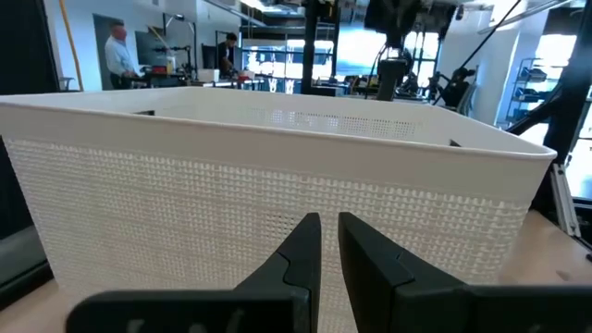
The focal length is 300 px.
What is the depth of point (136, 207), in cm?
20.3
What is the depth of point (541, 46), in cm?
373.4
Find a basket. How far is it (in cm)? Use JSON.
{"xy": [169, 194], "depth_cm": 19.4}
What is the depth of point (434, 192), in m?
0.161
